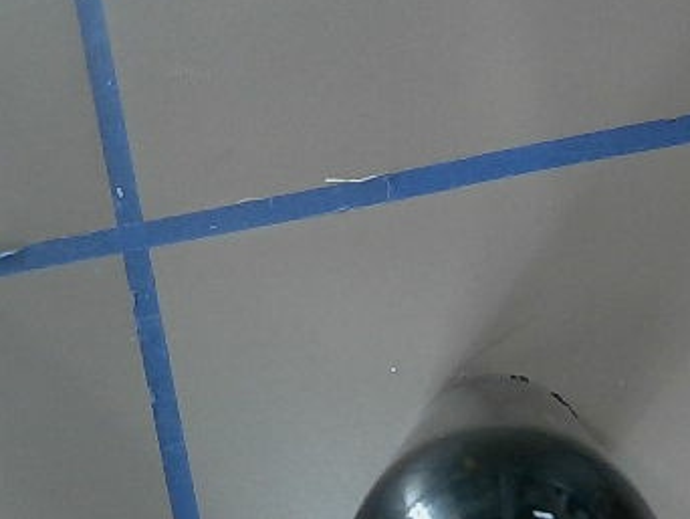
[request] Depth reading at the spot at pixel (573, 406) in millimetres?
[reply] approximately 336 mm
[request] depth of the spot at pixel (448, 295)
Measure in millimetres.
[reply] approximately 344 mm
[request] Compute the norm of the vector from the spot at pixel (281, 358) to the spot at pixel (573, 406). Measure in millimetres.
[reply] approximately 111 mm
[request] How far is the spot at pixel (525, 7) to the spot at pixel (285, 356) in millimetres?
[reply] approximately 156 mm
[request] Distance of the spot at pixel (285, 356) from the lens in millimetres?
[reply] approximately 354 mm
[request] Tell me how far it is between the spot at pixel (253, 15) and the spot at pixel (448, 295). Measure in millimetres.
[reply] approximately 126 mm
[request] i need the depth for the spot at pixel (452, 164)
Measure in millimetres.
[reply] approximately 344 mm
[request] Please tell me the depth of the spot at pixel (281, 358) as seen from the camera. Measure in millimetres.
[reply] approximately 354 mm
